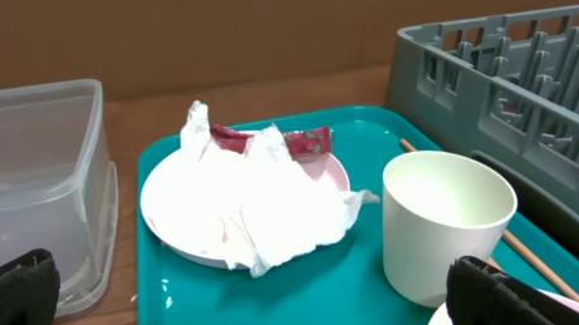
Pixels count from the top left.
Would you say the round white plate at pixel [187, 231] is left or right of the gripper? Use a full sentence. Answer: Relative to the end effector, the round white plate at pixel [187, 231] falls on the left.
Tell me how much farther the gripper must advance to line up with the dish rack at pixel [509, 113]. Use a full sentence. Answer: Depth-wise, along the approach, the dish rack at pixel [509, 113] lies in front of the fingers by 255 millimetres.
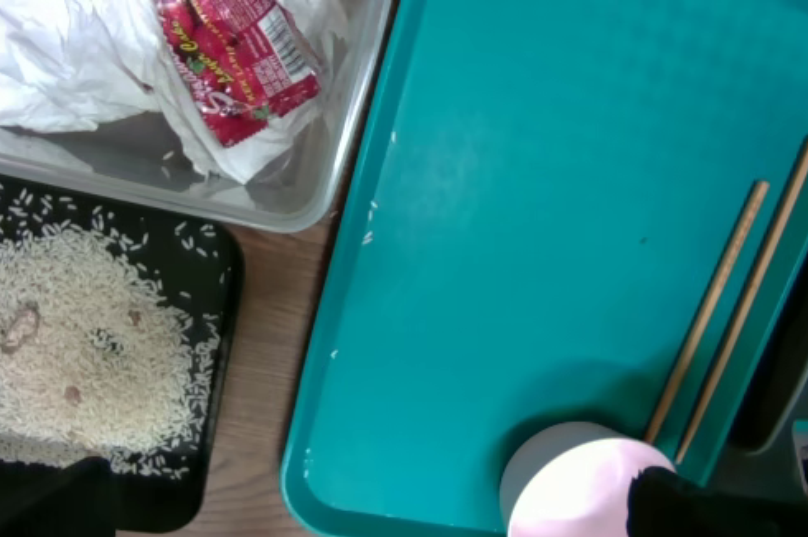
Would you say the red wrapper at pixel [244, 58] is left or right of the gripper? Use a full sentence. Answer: Relative to the end effector, the red wrapper at pixel [244, 58] falls on the left.
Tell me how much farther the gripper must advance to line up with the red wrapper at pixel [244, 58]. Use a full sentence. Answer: Depth-wise, along the approach, the red wrapper at pixel [244, 58] lies in front of the fingers by 214 millimetres.
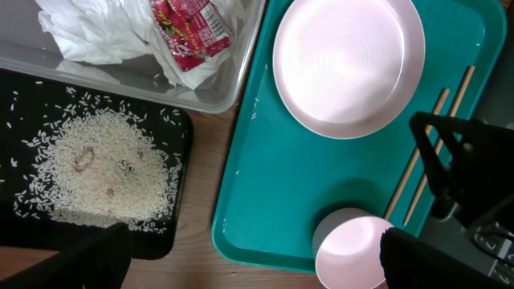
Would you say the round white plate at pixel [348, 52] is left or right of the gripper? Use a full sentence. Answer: Relative to the end effector, the round white plate at pixel [348, 52] falls on the right.
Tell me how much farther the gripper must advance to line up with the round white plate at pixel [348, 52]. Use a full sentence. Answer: Depth-wise, along the approach, the round white plate at pixel [348, 52] lies in front of the fingers by 266 millimetres.
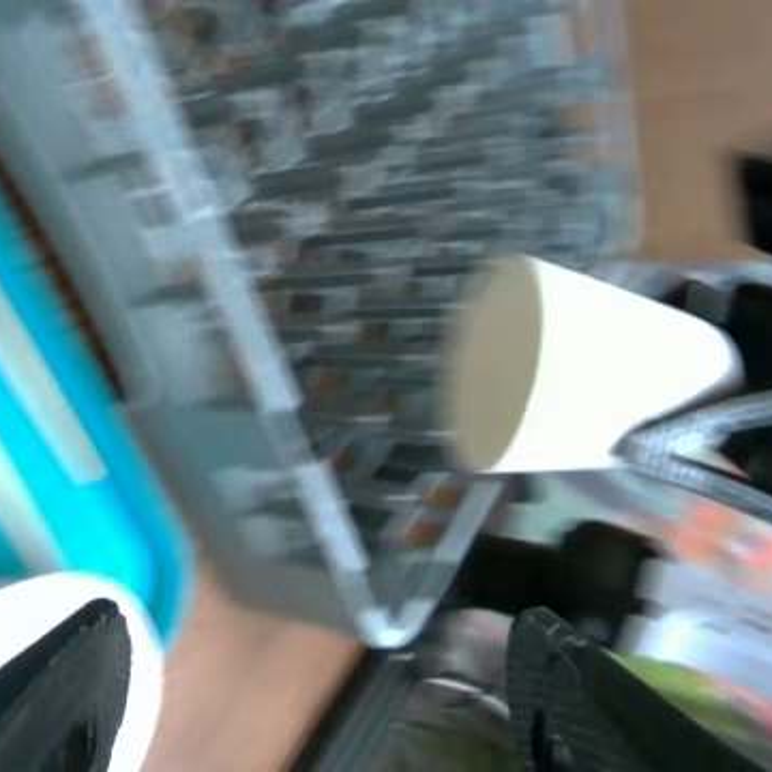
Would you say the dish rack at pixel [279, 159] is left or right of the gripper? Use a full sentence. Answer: Relative to the end effector, the dish rack at pixel [279, 159] falls on the left.
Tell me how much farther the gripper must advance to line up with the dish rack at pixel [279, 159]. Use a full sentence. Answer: Depth-wise, along the approach, the dish rack at pixel [279, 159] lies in front of the fingers by 339 millimetres.
